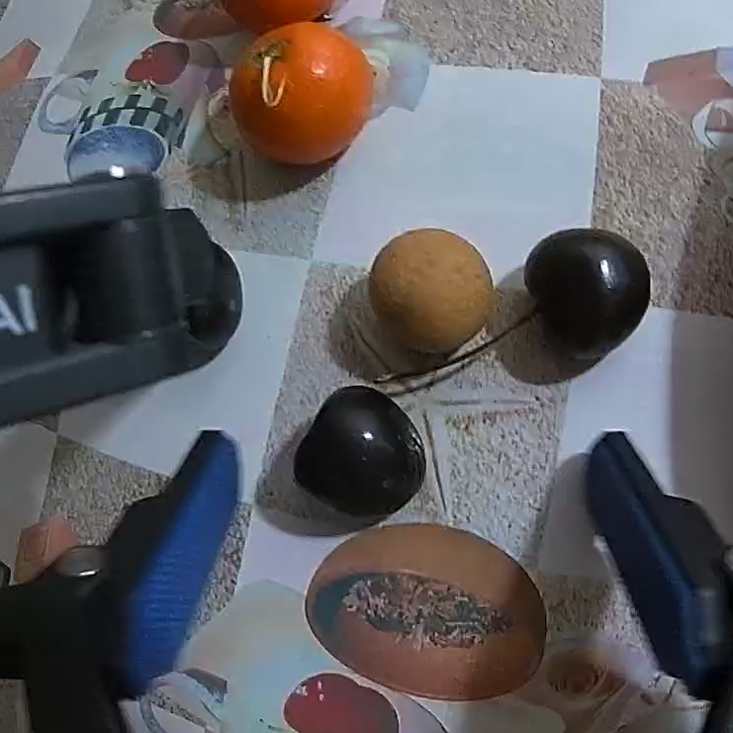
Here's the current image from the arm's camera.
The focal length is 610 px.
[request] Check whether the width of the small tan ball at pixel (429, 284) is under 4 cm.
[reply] Yes.
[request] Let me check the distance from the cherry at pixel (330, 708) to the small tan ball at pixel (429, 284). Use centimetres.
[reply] Somewhere around 10.0 cm.
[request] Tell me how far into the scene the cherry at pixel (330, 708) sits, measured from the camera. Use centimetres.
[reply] About 11.3 cm.
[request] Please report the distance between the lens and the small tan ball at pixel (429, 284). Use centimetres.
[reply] Around 12.0 cm.
